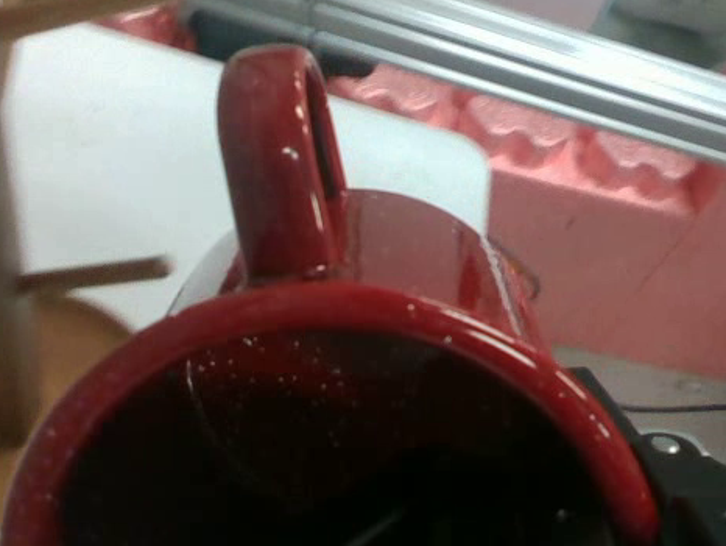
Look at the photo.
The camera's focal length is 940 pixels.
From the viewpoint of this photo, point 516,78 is 32.8 inches away.
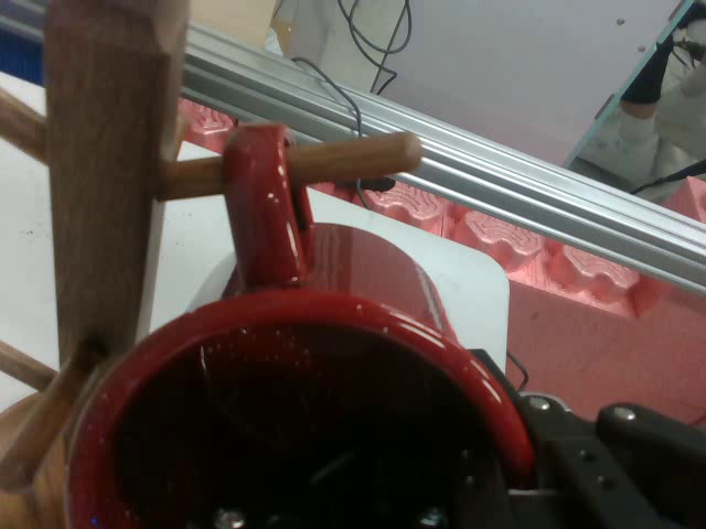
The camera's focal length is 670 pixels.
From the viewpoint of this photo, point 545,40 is 32.3 inches away.
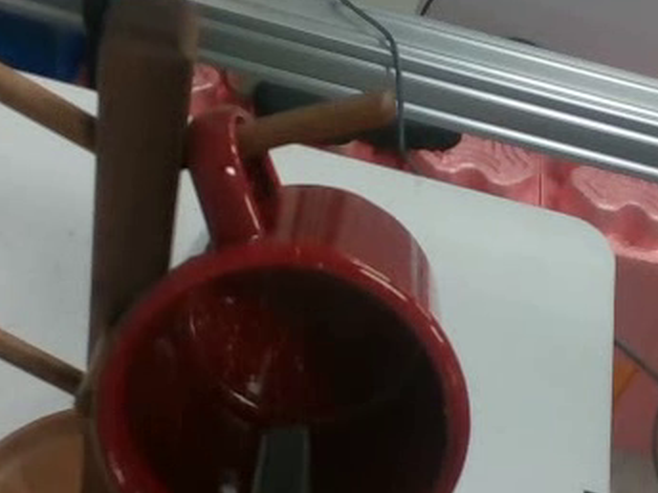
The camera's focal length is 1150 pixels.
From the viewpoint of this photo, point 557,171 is 42.8 inches away.
